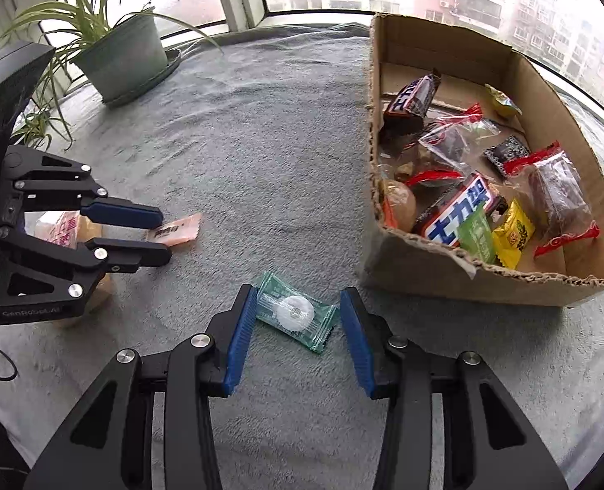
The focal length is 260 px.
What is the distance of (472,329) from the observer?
0.367 feet

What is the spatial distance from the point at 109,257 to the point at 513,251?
8.85 inches

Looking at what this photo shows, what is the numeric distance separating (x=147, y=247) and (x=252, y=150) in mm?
104

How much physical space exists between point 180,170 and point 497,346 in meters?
0.25

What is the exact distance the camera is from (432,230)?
111 mm

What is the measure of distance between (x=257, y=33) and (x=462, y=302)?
41.6cm

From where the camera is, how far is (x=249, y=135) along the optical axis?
18.8 centimetres

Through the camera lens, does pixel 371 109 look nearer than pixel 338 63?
Yes

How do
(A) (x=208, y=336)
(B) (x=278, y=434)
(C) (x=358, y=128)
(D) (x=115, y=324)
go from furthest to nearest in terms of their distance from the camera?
(C) (x=358, y=128) → (D) (x=115, y=324) → (B) (x=278, y=434) → (A) (x=208, y=336)

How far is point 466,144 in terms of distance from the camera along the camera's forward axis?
0.12 meters

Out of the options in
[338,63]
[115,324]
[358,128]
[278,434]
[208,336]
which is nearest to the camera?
[208,336]

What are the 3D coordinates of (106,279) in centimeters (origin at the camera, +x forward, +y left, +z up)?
(14.0, 13.7, -2.7)

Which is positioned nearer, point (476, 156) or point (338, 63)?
point (476, 156)

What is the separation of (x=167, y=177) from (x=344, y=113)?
0.508ft

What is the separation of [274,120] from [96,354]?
0.758ft

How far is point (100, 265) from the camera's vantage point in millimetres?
99

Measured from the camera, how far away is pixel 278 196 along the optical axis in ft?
0.52

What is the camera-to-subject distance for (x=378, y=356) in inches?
2.92

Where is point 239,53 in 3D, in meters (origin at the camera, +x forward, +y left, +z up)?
(0.270, 0.085, 0.263)

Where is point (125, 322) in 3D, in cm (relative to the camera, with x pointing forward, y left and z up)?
(13.4, 11.6, -5.3)

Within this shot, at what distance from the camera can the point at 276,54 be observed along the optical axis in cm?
25.3

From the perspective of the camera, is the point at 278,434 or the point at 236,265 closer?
the point at 278,434

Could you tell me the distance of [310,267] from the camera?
13.8 cm
